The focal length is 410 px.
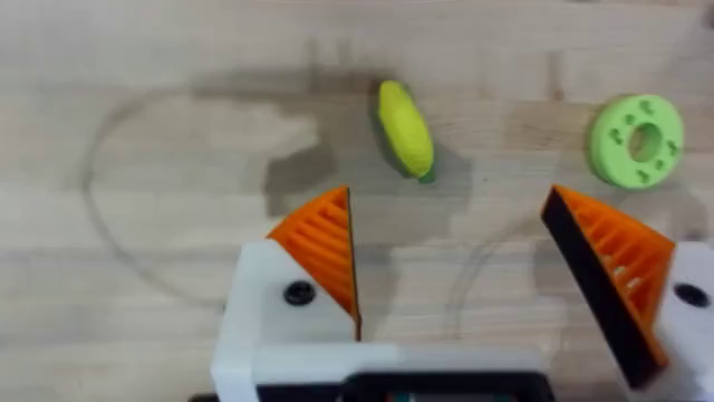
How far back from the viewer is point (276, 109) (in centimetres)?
35.5

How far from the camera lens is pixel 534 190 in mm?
400

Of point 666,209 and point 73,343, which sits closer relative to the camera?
point 73,343

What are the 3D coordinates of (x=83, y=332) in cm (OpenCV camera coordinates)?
(-23.0, 10.8, 34.5)

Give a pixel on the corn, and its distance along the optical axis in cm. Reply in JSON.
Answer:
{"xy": [406, 127], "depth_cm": 33.3}

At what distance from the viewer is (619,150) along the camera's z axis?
389mm

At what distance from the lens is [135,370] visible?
1.167 ft

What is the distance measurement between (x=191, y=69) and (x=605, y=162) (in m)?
0.39

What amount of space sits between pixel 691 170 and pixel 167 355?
1.803 feet

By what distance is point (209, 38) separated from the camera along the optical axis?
0.34m

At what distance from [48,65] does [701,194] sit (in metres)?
0.63

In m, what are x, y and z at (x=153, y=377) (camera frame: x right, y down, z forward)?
(-0.177, 0.153, 0.359)

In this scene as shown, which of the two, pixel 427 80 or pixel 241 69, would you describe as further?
pixel 427 80

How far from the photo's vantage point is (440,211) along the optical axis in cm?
38.7

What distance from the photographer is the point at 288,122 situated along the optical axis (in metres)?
0.36

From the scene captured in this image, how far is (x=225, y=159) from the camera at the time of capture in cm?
35.1

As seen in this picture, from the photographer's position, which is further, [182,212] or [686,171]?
[686,171]

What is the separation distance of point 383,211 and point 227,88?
0.573ft
